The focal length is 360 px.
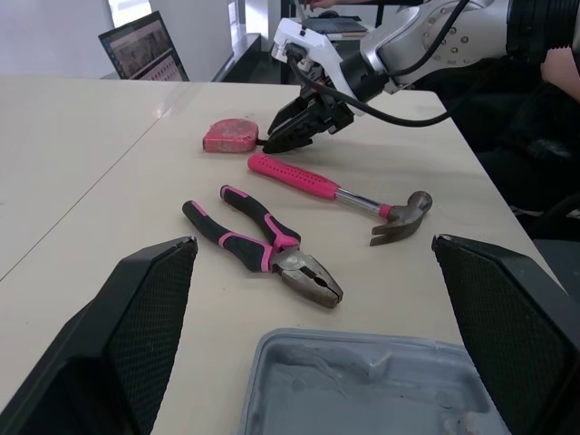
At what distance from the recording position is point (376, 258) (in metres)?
0.277

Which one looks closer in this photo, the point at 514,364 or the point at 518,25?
the point at 514,364

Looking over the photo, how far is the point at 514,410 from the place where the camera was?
0.223 ft

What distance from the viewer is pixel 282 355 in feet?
0.620

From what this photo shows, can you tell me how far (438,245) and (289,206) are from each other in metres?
0.233

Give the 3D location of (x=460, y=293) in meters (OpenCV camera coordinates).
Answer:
(0.043, 0.019, 0.088)

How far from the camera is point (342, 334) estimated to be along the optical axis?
185mm

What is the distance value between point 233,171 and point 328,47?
0.154 m

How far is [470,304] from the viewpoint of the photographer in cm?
8.3

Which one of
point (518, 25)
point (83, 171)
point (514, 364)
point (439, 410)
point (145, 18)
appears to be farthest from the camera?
point (145, 18)

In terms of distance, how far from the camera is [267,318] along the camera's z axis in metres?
0.232

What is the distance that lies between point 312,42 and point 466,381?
298 millimetres

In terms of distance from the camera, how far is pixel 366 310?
9.29 inches

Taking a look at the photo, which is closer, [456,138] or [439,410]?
[439,410]

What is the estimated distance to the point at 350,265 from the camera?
0.882 feet

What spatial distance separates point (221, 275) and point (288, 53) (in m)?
0.221

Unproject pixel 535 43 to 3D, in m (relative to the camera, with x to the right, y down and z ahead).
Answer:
(0.188, -0.134, 0.265)

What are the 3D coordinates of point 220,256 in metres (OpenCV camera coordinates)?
(-0.053, 0.030, 0.275)

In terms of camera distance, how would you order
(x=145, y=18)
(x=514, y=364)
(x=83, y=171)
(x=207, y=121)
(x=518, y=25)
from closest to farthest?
(x=514, y=364) < (x=518, y=25) < (x=83, y=171) < (x=207, y=121) < (x=145, y=18)

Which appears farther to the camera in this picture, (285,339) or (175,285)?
(285,339)

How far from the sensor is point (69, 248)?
283 mm

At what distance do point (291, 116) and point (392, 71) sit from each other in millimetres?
114

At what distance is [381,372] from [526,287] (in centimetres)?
13.3
